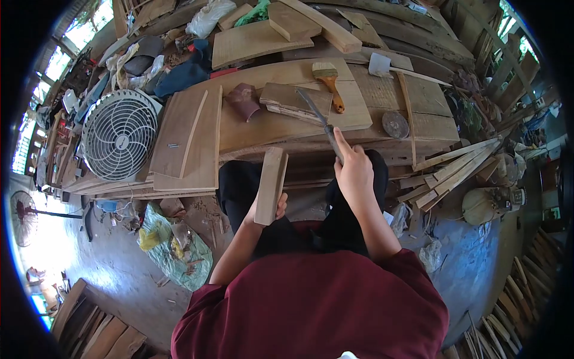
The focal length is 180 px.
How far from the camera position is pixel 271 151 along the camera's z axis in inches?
15.41

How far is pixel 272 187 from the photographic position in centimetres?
39.0

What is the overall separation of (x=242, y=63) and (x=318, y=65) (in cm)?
26.6

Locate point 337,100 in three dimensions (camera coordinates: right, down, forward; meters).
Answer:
(0.128, -0.232, 0.452)

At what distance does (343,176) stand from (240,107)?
31.5cm

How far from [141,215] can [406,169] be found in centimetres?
187.7

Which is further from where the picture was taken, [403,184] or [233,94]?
[403,184]

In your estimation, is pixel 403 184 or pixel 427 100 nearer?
pixel 427 100

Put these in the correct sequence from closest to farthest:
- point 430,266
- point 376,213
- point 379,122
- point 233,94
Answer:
point 376,213 → point 233,94 → point 379,122 → point 430,266

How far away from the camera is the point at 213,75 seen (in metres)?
0.492

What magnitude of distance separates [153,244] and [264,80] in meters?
1.370

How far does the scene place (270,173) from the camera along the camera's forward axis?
0.390 metres

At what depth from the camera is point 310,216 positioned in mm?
1068

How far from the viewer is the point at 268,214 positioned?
394 mm

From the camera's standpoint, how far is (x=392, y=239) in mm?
349

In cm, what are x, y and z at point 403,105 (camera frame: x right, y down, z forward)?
(38.9, -27.6, 50.0)

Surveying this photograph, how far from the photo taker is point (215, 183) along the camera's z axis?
0.404 m

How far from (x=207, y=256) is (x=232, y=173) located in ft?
2.629

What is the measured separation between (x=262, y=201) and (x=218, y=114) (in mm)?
255

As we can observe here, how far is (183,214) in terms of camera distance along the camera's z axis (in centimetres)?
109.9

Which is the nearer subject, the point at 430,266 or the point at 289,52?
the point at 289,52

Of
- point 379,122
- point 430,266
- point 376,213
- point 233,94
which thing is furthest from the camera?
point 430,266

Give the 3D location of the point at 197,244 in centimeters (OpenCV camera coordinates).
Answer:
(-60.9, 38.7, 104.8)
